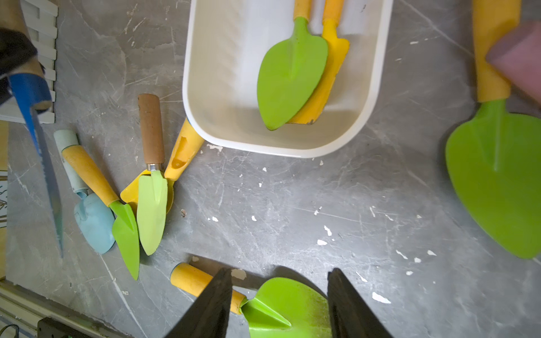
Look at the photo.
Give me the direct distance from pixel column 294, row 169 to pixel column 211, row 135.
[A] 9.3 cm
[B] 2.8 cm
[C] 5.1 cm
[D] 16.9 cm
-> [A]
Give me the direct distance from pixel column 166, row 227 to pixel column 482, row 167.
[A] 136.0 cm
[B] 69.2 cm
[C] 267.2 cm
[D] 35.2 cm
-> [D]
Give me the direct distance from pixel column 176, row 242 to pixel column 484, row 223.
[A] 32.6 cm
[B] 152.9 cm
[C] 15.0 cm
[D] 70.5 cm
-> [A]
What's the front-to-back distance from pixel column 211, row 135 to pixel column 176, row 242, relative to the camera?
[A] 9.6 cm
[B] 15.9 cm
-> [A]
Can you tell how far pixel column 166, row 227 is from the camera?
[A] 38.4 cm
[B] 26.9 cm
[C] 54.9 cm
-> [B]
